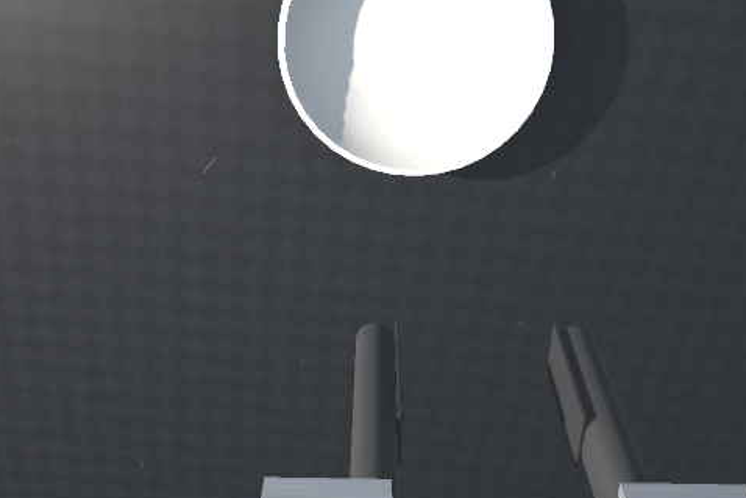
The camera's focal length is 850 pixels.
What's the distance from the claw tips to the bowl at pixel (415, 38)?
[A] 282 millimetres [B] 1279 millimetres [C] 773 millimetres [D] 467 millimetres
A

Side offset from my fingertips to pixel (575, 113)?
[A] right by 81 millimetres [B] left by 81 millimetres
A

How far ahead, along the approach direction, is pixel (414, 428) from the gripper fingers?
[A] 84 millimetres [B] 153 millimetres [C] 280 millimetres
C

Say how far the tool tip is from pixel (239, 230).
[A] 324 millimetres [B] 194 millimetres [C] 116 millimetres
A

What is the remaining forward travel for the fingers to reach pixel (575, 113)?
[A] 82 millimetres [B] 44 millimetres [C] 284 millimetres [D] 153 millimetres
C

